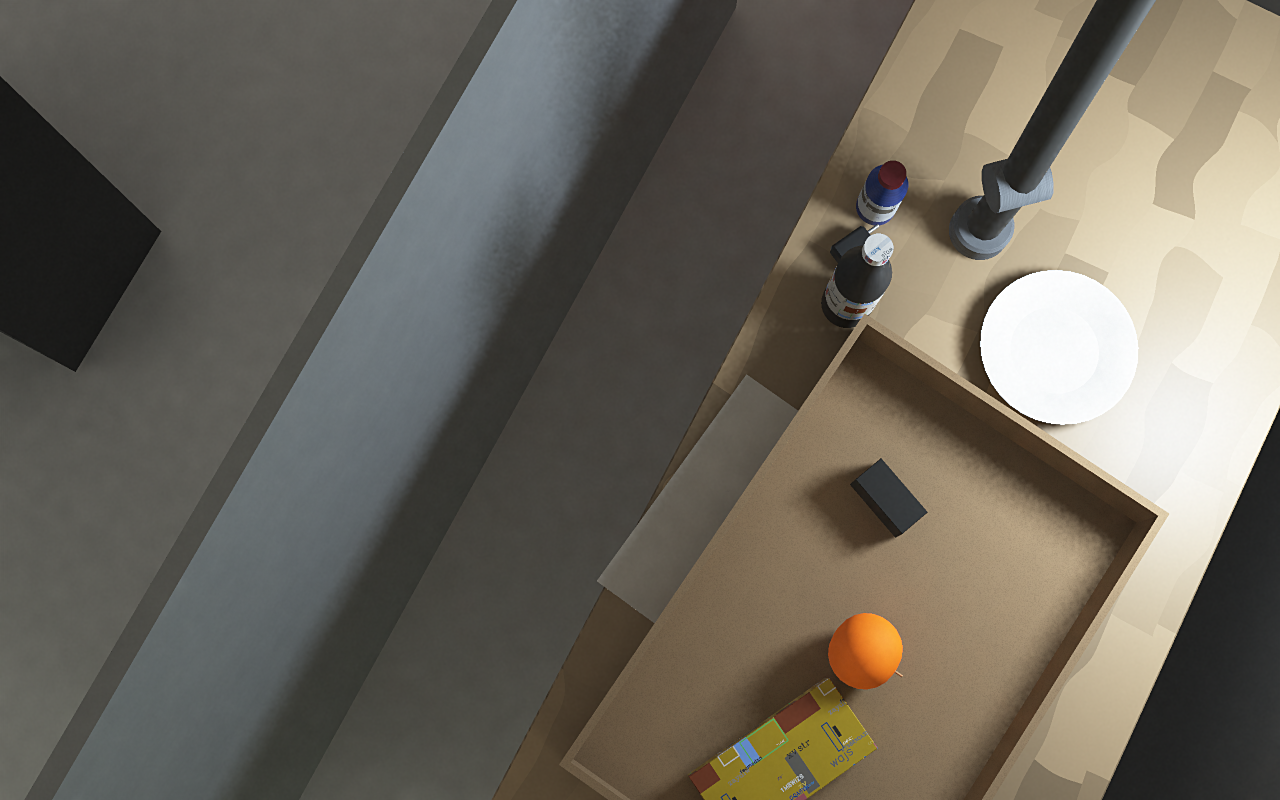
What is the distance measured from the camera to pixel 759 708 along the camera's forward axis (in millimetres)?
1672

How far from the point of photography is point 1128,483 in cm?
172.5

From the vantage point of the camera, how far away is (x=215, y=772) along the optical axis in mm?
1712

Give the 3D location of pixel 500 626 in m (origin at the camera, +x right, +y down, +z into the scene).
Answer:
(-0.223, 0.363, 2.391)

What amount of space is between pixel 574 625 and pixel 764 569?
0.753 metres

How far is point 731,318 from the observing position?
8.161ft

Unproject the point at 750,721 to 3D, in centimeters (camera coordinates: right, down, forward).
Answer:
(12.3, 35.9, 166.9)

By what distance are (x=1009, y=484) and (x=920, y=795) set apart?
1.200 ft

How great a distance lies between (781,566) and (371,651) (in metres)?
0.853

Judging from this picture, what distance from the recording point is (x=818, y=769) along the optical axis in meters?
1.622

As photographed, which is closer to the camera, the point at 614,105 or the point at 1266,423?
the point at 1266,423

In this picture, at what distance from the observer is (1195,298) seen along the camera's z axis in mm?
1767

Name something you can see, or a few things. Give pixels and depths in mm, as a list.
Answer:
- plate (1059, 347): 1750 mm
- bottle (882, 193): 1688 mm

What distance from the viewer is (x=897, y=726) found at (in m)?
1.669

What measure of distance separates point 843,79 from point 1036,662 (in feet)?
4.028

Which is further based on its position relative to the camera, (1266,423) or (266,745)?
(266,745)

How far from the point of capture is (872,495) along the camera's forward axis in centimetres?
167.3

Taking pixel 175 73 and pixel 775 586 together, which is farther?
pixel 175 73
